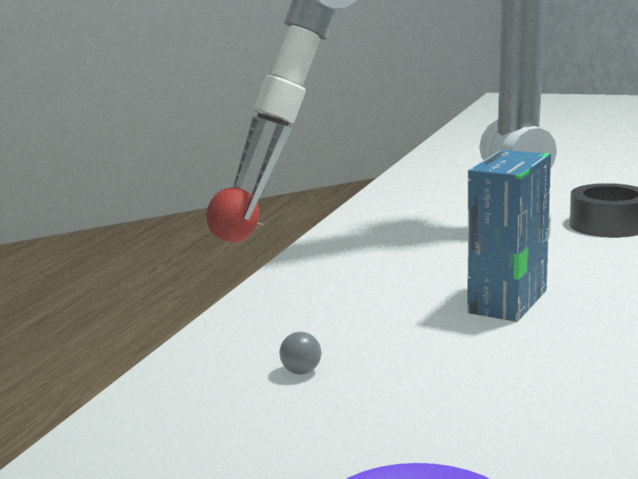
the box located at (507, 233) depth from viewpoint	38.4 inches
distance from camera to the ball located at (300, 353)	35.0 inches
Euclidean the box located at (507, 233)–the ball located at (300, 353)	10.5 inches
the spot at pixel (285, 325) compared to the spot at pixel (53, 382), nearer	the spot at pixel (285, 325)
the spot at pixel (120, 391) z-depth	35.3 inches
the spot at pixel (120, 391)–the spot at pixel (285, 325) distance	8.4 inches
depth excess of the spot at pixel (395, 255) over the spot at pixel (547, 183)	7.8 inches
